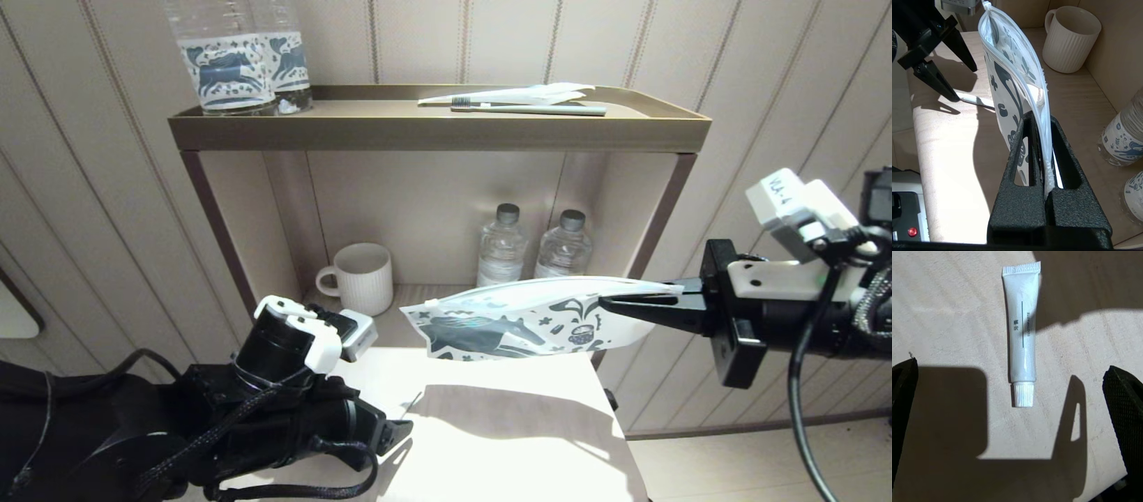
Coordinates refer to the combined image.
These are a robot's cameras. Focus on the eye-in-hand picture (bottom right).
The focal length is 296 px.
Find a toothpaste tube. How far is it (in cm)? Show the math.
Pixel: (1022, 336)
Edges: (1021, 264), (1021, 406)
Size in the image = 406 - 264 = 142 px
True size: about 7.1 cm
Depth = focal length * true size / size in the image = 296 * 7.1 / 142 = 14.8 cm
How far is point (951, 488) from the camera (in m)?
0.140
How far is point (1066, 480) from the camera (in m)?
0.152
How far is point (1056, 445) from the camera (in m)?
0.149
